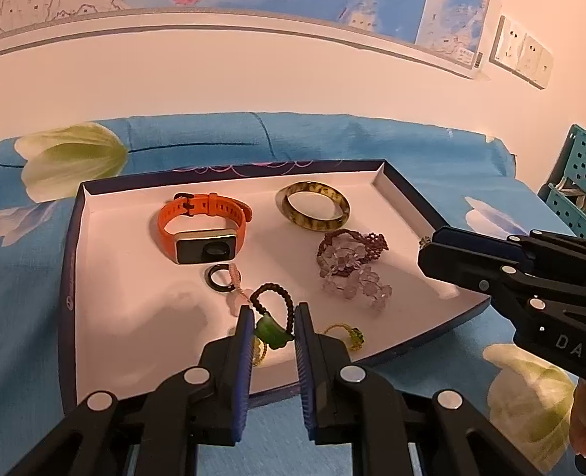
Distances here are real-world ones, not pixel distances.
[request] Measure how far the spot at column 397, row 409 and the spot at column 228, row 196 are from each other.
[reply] My estimate is 23.2 cm.
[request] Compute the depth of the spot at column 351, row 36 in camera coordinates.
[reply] Close to 30.4 cm.
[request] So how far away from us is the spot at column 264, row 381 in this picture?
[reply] Roughly 16.6 cm.
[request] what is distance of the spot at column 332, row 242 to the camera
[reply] 25.4 cm, roughly.
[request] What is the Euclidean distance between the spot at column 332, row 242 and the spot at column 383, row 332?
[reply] I get 8.4 cm.
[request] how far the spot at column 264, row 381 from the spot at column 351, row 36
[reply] 34.6 cm
